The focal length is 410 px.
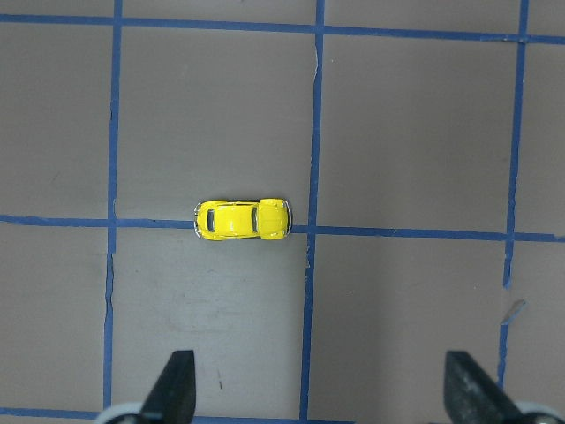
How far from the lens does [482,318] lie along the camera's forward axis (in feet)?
1.648

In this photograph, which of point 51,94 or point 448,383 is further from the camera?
point 51,94

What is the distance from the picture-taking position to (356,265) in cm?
50.0

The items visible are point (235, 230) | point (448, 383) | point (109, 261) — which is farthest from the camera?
point (109, 261)

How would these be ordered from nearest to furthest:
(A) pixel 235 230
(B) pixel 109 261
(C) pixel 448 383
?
(C) pixel 448 383 < (A) pixel 235 230 < (B) pixel 109 261

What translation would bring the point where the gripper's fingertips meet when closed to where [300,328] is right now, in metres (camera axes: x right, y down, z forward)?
(0.007, 0.083, 0.342)

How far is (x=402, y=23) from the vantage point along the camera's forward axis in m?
0.489

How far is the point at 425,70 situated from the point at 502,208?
19.2 centimetres

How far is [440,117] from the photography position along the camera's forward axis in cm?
49.4

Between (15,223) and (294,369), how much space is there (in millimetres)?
383

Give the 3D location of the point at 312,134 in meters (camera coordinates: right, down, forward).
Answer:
(0.034, -0.095, 0.494)

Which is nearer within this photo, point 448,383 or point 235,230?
point 448,383

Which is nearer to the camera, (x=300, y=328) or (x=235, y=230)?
(x=235, y=230)

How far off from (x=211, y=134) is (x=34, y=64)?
226mm

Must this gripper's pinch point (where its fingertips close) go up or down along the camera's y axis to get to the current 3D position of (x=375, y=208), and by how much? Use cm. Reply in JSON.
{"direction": "up", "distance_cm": 6.3}

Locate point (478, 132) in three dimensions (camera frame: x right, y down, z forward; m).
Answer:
(0.233, -0.097, 0.494)

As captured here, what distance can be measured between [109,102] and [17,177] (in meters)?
0.144

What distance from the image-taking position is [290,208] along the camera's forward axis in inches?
19.61

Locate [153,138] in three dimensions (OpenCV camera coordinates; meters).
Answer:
(-0.159, -0.091, 0.493)

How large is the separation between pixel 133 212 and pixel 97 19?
23.3 centimetres

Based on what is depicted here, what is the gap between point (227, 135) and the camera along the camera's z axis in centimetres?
49.4

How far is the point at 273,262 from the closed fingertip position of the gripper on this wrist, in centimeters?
34.1

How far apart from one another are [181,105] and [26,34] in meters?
0.204

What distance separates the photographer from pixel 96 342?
50.1 centimetres

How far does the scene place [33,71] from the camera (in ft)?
1.602

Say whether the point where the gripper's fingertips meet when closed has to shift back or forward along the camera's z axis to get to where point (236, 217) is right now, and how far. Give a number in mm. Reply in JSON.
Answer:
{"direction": "forward", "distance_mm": 304}

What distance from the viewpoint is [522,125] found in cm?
49.4
